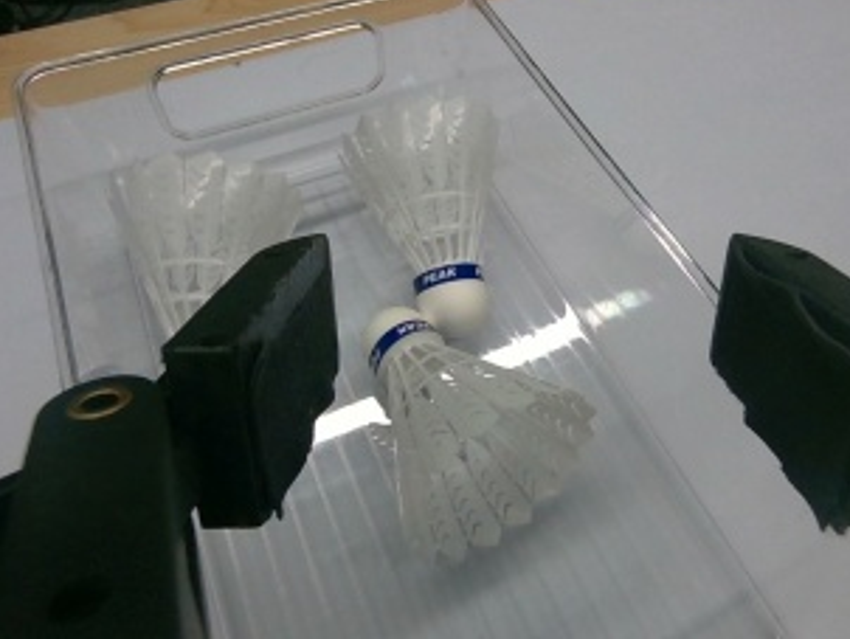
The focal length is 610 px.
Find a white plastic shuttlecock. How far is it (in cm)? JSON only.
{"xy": [451, 389], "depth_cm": 18.4}
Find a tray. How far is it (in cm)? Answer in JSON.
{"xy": [254, 88], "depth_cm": 30.4}
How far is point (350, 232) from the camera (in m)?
0.26
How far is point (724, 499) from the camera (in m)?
0.21
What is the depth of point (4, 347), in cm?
22.1
